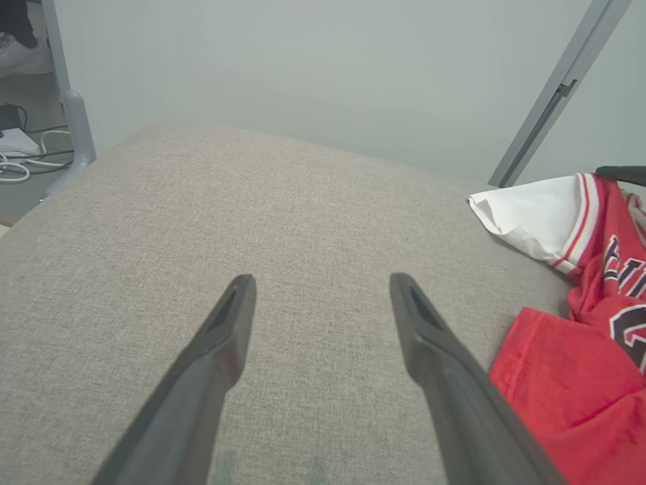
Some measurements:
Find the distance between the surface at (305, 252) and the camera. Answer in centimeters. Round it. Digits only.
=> 28
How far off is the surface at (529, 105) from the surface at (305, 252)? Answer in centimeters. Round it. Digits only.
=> 67
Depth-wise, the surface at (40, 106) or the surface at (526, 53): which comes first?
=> surface at (526, 53)
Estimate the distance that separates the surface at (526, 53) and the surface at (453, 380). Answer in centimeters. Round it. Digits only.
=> 78
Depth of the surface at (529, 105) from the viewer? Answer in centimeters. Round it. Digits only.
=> 70
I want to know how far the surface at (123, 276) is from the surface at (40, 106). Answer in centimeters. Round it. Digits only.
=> 142
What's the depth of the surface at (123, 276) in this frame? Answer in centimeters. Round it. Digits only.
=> 24
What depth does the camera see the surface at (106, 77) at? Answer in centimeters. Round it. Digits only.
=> 72
